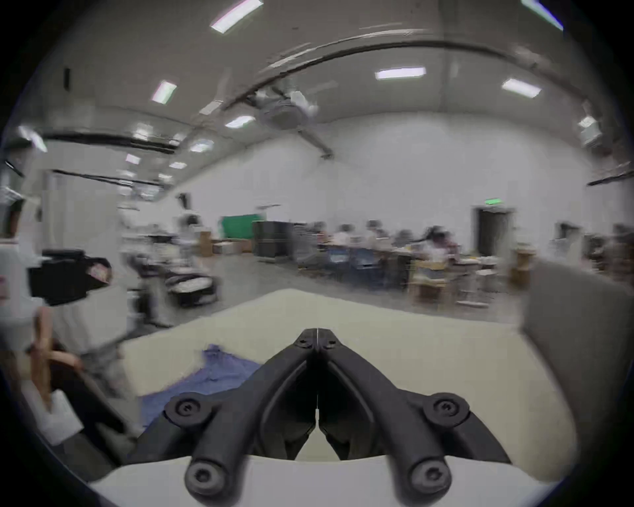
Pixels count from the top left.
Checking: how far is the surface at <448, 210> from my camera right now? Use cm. Somewhere near 461.5 centimeters.
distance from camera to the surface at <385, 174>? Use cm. The camera is 546.2 centimeters from the surface at <385, 174>.
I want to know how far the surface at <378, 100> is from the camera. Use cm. Maybe 451.2 centimeters.
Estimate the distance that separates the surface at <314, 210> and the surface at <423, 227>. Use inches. Approximately 150.9 inches.
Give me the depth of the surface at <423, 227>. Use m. It's roughly 5.059 meters from the lens.
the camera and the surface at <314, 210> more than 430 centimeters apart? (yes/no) Yes.
